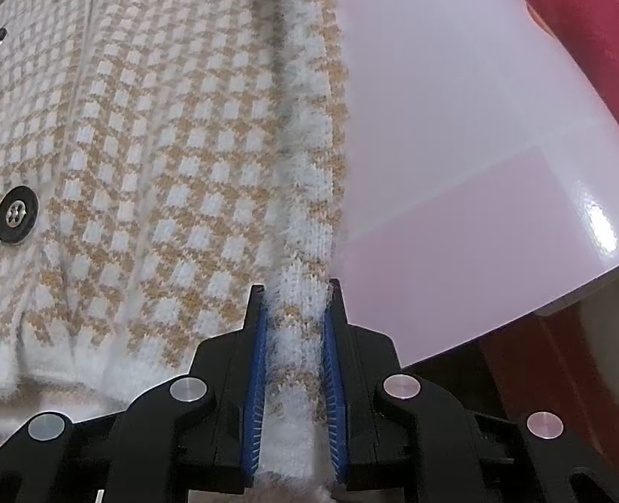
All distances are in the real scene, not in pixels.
Going straight from point <36, 259> to point <576, 47> covers 8.5 inches.
Of the two, point <377, 484> and point <576, 47>, the one nearest the camera is point <377, 484>.
From where the picture was taken, point <6, 153> is about 7.1 inches away.
